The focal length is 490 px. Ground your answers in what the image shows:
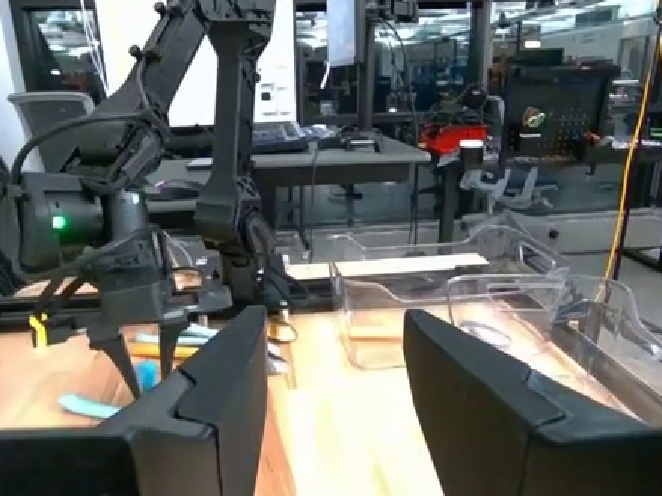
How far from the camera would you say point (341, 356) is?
0.556 metres

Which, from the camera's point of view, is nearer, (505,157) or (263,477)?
(263,477)

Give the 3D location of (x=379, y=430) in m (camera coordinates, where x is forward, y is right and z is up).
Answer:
(0.441, 0.042, -0.163)

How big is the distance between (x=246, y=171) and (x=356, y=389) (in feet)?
0.967

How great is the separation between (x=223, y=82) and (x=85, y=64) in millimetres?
3137

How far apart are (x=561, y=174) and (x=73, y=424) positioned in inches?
147.61

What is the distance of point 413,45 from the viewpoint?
3.516 metres

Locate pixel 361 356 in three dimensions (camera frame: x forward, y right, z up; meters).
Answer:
(0.546, 0.032, -0.120)

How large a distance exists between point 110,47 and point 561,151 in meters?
2.488

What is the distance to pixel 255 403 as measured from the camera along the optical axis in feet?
0.277

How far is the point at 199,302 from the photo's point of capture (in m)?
0.620

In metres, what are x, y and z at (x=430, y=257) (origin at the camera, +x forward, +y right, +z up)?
(0.837, 0.166, -0.015)

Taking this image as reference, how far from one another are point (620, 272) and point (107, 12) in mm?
3399

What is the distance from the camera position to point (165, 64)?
480mm

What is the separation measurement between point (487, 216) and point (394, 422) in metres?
3.298

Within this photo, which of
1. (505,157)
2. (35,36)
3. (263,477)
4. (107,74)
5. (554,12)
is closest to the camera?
(263,477)

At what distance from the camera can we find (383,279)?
751 millimetres

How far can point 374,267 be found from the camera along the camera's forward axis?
79.8 cm

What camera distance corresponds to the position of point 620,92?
232.7 cm

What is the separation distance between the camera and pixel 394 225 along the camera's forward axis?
12.054ft

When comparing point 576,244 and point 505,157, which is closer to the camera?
point 505,157

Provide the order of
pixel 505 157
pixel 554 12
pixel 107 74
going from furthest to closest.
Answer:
pixel 554 12 → pixel 107 74 → pixel 505 157

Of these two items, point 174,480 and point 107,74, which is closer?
point 174,480
